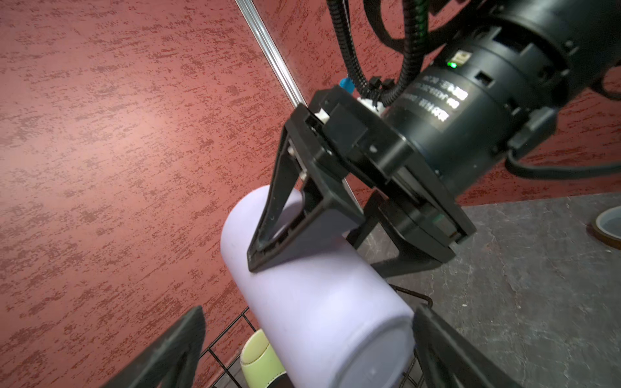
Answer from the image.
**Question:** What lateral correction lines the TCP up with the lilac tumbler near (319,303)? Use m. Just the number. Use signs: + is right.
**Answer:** 0.005

